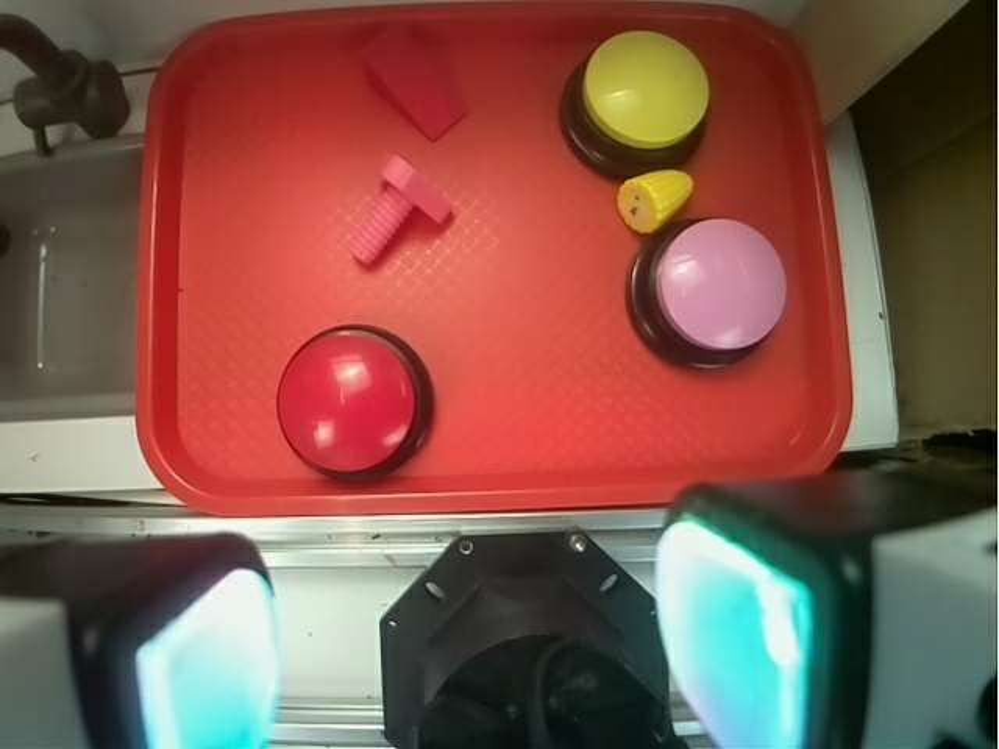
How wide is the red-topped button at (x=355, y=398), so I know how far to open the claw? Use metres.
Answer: 0.079
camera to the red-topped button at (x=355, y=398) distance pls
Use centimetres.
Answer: 25.7
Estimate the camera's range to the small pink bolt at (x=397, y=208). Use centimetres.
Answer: 28.5
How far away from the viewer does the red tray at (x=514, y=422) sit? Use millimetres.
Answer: 294
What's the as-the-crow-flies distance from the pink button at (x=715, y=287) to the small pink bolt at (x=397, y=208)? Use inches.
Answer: 7.0
